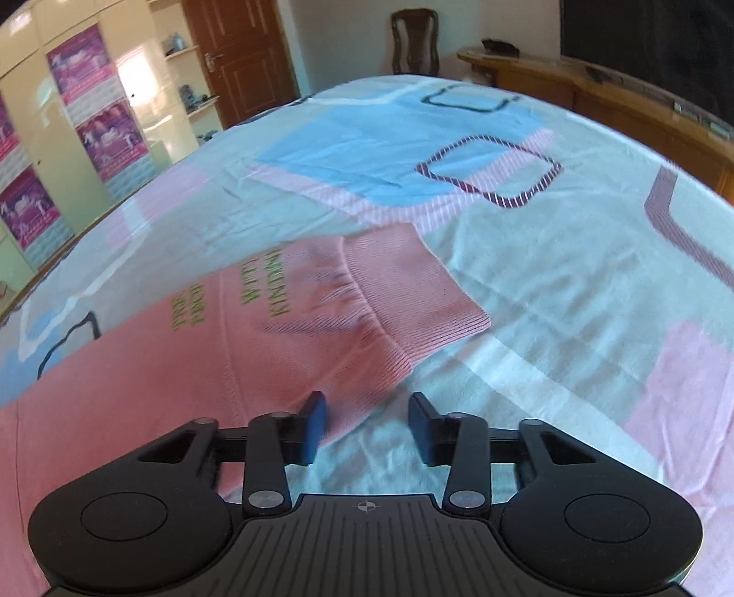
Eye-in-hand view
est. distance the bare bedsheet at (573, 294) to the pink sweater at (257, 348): 0.154 metres
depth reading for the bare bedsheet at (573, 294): 0.150 metres
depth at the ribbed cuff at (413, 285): 0.157 metres
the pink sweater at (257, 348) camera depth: 0.142 metres
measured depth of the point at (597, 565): 0.033 metres
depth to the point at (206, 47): 1.845 metres
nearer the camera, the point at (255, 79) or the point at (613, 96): the point at (613, 96)
